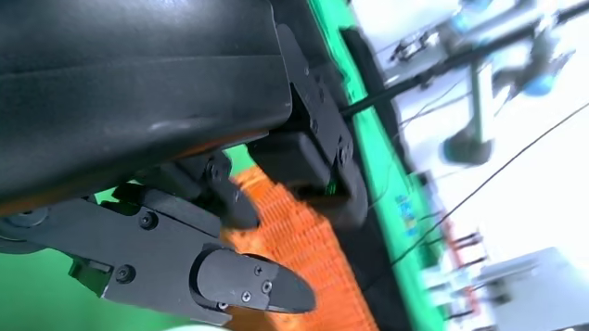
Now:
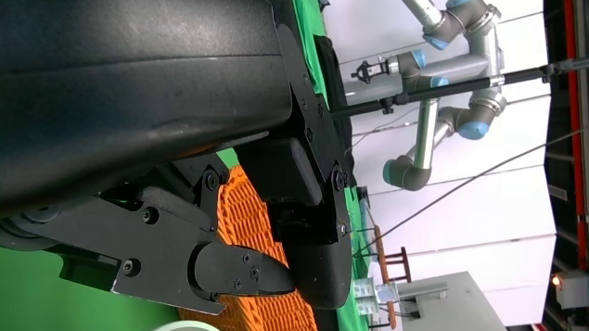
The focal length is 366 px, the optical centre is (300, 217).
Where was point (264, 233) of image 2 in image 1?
[301, 232]
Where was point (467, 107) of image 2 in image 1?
[528, 61]
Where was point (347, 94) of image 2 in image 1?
[390, 79]
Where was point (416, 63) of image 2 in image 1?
[459, 29]
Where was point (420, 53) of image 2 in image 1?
[461, 17]
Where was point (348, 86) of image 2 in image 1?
[389, 71]
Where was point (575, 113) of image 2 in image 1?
out of view
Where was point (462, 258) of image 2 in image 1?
[553, 229]
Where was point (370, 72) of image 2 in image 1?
[410, 50]
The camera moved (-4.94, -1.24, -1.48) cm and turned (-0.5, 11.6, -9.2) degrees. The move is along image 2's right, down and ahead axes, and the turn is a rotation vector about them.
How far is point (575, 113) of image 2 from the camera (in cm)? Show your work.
In image 1: out of view, so can't triangulate
Estimated depth ≈ 317.4 cm
